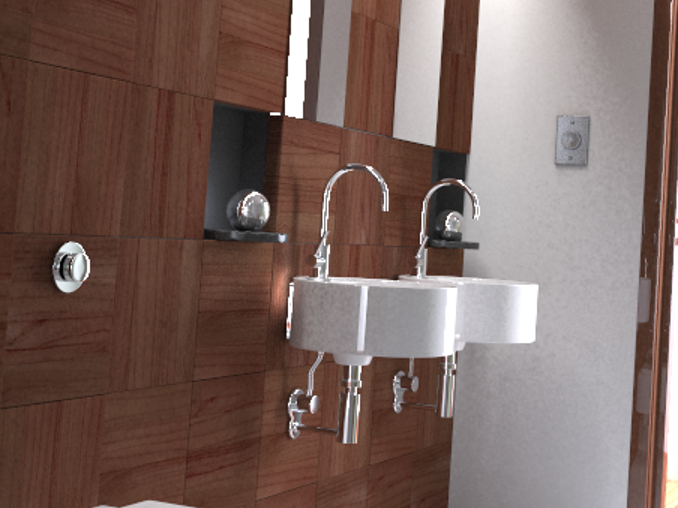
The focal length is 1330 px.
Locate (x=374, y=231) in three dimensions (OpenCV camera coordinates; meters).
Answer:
(0.05, -0.03, 1.83)

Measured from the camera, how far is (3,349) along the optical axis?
212cm

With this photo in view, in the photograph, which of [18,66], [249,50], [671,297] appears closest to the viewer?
[671,297]

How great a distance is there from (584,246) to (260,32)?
1.89 ft

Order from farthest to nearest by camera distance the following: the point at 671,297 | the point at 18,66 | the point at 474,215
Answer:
the point at 18,66, the point at 474,215, the point at 671,297

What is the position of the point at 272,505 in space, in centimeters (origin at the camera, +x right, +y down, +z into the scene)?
(-9, 35, 190)

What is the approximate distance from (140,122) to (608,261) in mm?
748

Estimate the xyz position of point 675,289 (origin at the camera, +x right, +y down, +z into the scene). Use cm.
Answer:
(42, 5, 164)

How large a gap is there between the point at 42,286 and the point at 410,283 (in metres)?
0.61

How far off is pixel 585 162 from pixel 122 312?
741 mm

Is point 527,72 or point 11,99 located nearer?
point 527,72

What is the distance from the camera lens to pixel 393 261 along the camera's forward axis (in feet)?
5.96

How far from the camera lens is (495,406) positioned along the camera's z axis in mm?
1748

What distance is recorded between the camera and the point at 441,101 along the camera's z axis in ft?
5.86

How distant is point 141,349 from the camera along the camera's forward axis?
2.00 metres

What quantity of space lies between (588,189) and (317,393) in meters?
0.48

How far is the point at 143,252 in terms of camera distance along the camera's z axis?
200 cm

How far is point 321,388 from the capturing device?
6.12 ft

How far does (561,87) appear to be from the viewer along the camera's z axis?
1.71 meters

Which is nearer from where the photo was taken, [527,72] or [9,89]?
[527,72]

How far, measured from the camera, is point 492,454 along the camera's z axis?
1.75 meters

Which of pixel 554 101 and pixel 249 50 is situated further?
pixel 249 50

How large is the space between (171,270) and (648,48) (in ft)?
2.52
